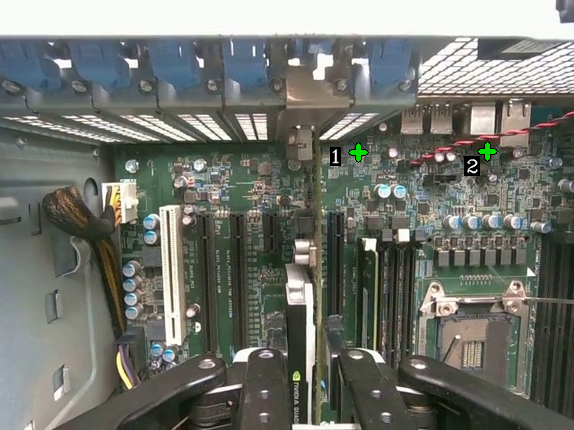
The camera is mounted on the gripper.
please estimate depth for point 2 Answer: 0.23m
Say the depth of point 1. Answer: 0.22m
